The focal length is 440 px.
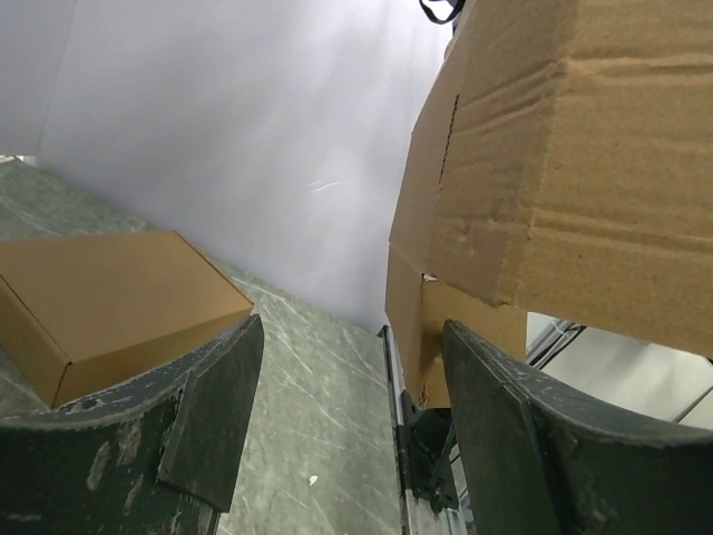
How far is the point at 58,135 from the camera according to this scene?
0.74 m

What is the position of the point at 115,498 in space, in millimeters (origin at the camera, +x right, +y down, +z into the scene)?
(-36, 34, 65)

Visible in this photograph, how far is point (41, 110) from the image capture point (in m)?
0.71

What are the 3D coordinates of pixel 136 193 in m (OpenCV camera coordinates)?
(-0.396, -0.139, 0.784)

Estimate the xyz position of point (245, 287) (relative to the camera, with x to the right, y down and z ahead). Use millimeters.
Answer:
(-190, 29, 757)

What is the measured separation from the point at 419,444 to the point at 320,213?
425 millimetres

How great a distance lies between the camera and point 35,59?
644 millimetres

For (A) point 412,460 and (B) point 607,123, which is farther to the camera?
(A) point 412,460

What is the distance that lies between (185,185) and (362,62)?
37.3 centimetres

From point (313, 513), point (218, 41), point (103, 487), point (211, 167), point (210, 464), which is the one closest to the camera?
point (103, 487)

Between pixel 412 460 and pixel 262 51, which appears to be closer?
pixel 412 460

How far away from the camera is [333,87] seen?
71.1 cm

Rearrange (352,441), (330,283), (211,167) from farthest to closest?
(330,283) → (211,167) → (352,441)

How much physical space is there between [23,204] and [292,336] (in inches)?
17.15

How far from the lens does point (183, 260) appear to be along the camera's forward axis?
607 millimetres

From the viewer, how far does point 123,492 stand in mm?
67

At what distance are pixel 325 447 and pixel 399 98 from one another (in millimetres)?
545

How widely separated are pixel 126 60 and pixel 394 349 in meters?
0.68

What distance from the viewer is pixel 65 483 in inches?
2.14

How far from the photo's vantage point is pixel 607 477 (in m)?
0.06

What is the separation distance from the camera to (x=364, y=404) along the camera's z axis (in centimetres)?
66.3

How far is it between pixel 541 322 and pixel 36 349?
779 mm

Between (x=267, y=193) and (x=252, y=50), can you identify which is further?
(x=267, y=193)
